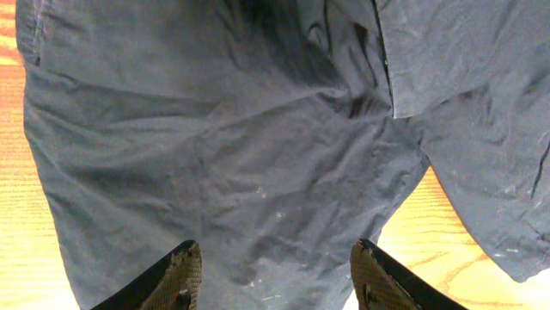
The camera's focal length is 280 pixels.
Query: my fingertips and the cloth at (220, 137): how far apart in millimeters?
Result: 137
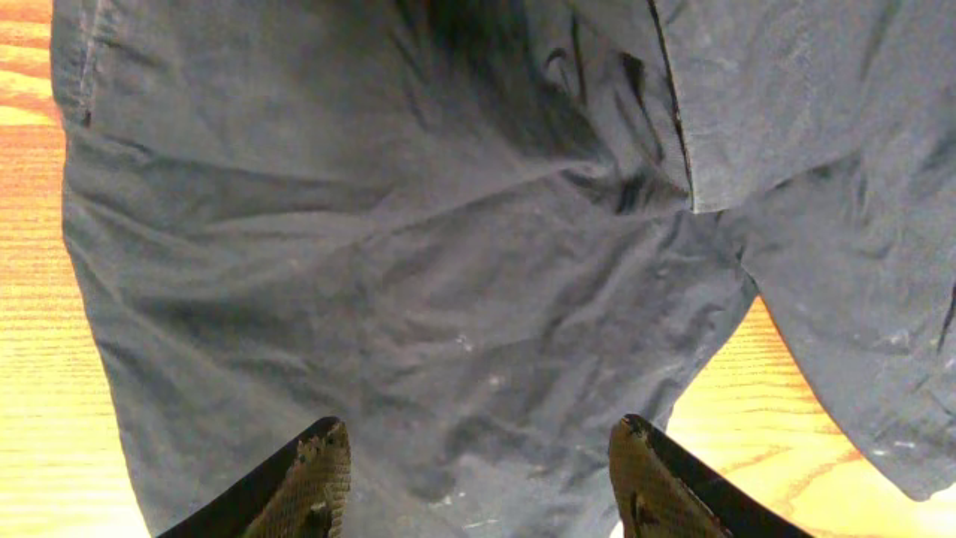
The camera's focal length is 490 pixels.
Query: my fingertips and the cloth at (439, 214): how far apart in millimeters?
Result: 137
